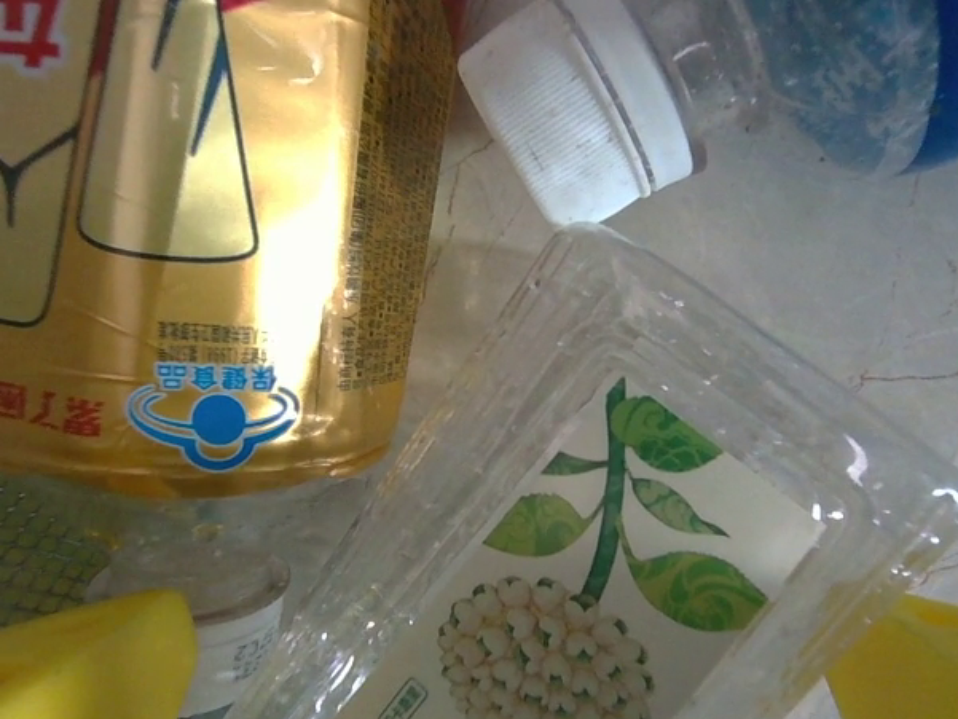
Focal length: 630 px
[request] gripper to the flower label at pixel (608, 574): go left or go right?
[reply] right
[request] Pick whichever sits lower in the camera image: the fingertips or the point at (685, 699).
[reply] the point at (685, 699)
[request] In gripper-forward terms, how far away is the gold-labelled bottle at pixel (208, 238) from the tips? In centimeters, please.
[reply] 0.5 centimetres
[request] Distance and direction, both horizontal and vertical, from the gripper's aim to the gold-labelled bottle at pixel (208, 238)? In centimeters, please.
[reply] 3.5 centimetres to the left, 5.6 centimetres up
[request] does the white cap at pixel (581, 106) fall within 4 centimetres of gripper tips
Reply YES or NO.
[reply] NO
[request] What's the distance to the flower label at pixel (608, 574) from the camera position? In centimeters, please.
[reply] 6.6 centimetres
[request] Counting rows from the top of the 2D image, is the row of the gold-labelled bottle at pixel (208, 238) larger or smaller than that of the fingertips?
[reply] smaller
